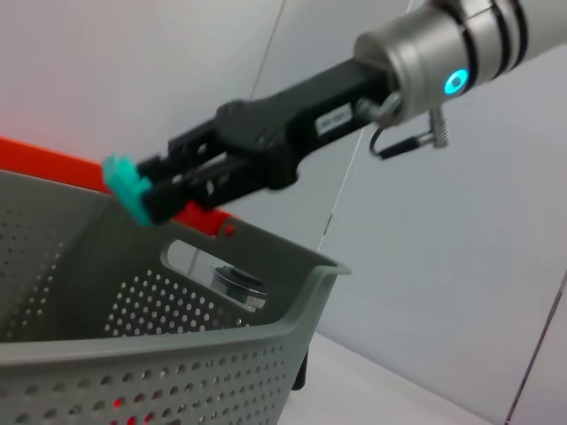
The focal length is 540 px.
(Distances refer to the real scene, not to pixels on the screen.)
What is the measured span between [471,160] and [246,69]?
0.462 metres

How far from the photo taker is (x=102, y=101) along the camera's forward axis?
1.582ft

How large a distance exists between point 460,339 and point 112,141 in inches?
25.70

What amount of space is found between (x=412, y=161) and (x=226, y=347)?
0.756 metres

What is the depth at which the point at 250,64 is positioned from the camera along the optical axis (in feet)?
2.072

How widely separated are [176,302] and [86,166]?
13.9 centimetres

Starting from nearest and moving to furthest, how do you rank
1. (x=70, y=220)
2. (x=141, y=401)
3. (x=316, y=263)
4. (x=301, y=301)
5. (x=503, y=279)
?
(x=141, y=401) → (x=301, y=301) → (x=316, y=263) → (x=70, y=220) → (x=503, y=279)

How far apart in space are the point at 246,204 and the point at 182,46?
0.883 ft

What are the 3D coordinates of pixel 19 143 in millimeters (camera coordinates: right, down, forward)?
(-195, -55, 412)

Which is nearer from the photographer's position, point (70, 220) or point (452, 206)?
point (70, 220)

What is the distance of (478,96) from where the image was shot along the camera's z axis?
0.912m

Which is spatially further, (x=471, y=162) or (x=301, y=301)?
(x=471, y=162)

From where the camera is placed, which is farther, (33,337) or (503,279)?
(503,279)

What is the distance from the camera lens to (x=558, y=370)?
0.825 m

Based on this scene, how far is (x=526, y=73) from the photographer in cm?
88.2

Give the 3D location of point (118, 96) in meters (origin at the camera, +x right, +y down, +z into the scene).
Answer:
(-0.145, -0.109, 0.494)

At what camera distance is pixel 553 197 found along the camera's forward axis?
2.788 feet

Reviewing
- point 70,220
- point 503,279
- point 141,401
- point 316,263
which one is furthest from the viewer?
point 503,279

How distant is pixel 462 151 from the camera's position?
0.915 metres

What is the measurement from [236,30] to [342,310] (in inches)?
22.25

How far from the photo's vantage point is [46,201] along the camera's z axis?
0.440 meters

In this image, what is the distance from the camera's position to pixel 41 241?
448 millimetres

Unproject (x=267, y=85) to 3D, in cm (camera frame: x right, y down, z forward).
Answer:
(-1.3, -16.3, 67.4)
